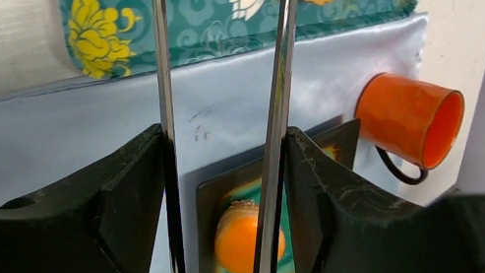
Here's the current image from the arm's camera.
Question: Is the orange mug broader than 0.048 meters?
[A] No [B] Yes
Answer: [B]

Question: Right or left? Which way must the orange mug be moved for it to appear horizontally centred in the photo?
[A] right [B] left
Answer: [B]

